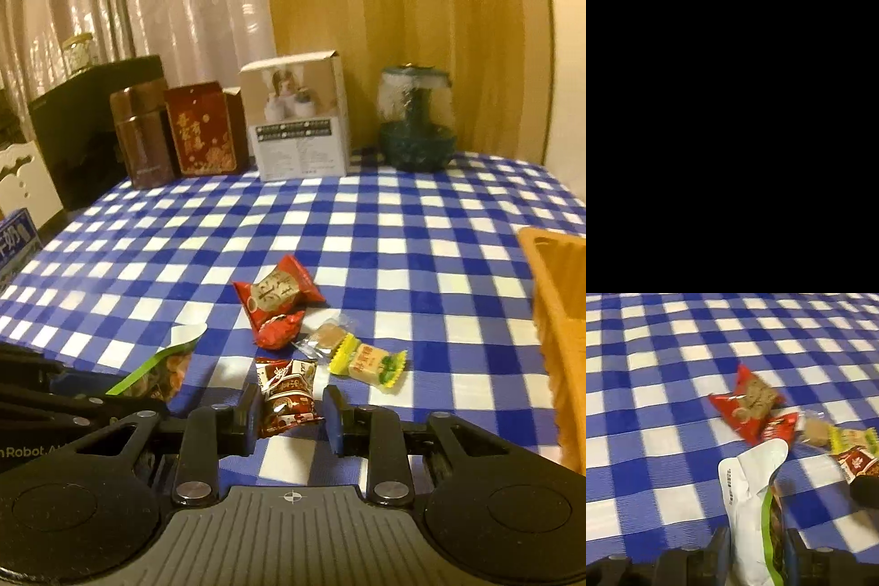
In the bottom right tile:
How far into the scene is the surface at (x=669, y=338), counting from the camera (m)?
0.341
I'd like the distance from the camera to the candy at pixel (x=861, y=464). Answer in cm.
19.3
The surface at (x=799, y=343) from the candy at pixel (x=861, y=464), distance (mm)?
217
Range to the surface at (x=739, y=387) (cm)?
26.0
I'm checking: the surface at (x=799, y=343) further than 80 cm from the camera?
nope
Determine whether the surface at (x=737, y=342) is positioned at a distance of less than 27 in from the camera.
yep
